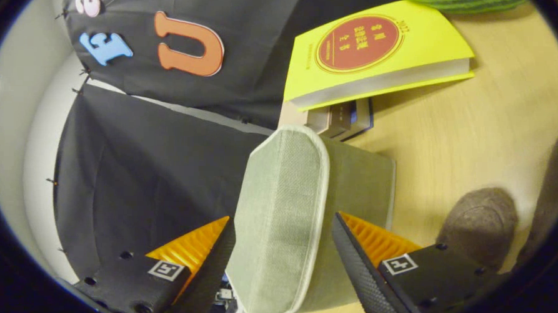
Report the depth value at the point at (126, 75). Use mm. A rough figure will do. Somewhere near 820 mm.
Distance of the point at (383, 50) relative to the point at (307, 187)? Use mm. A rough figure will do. roughly 211 mm
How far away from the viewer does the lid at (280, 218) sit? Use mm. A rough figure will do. Looks like 178 mm.
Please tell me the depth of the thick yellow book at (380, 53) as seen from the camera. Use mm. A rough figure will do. Estimated at 197 mm.
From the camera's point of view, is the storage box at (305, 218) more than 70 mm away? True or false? true
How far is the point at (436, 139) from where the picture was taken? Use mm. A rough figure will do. 196 mm.
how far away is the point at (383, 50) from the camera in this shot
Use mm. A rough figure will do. It's 193 mm away.
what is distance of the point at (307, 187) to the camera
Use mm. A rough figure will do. Somewhere near 186 mm.
